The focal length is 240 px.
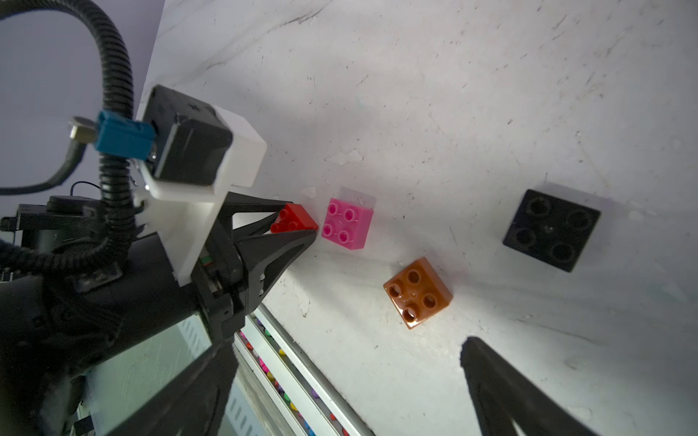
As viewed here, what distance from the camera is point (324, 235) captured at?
196 mm

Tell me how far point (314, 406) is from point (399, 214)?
0.180m

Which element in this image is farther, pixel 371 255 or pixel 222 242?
pixel 371 255

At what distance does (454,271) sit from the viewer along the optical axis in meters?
0.167

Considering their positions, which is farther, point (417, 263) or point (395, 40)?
point (395, 40)

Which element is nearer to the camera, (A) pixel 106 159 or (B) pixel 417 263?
(A) pixel 106 159

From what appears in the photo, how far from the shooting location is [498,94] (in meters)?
0.159

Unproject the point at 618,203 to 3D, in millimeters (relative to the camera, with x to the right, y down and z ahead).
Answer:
(144, -4, 128)

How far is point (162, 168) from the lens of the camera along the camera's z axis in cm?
10.3

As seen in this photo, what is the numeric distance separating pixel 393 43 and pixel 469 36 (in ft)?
0.189

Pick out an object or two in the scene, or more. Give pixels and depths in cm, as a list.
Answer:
- pink brick (347, 223): 19.1 cm
- orange-brown brick (417, 292): 16.0 cm
- black brick (550, 230): 12.6 cm
- red brick (294, 220): 21.7 cm

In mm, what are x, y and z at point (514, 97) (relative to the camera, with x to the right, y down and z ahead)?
(108, -68, 155)

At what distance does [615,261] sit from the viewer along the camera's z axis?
0.128 m

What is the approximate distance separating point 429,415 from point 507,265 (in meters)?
0.111

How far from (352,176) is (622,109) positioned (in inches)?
6.47

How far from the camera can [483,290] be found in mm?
158

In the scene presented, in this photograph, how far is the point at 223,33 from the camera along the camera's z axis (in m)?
0.333

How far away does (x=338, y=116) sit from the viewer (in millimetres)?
224
